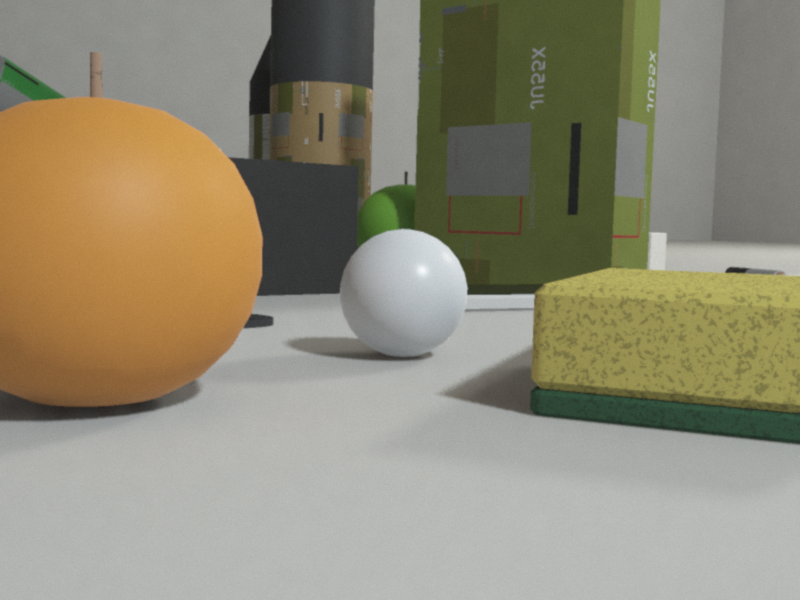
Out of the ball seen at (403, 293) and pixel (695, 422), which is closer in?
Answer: pixel (695, 422)
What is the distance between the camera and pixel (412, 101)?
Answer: around 3625 mm
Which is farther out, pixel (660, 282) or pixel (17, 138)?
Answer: pixel (660, 282)
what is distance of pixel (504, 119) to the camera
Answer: around 572 mm
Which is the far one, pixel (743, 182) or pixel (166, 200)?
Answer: pixel (743, 182)
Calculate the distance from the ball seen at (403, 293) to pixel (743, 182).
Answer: around 4130 mm
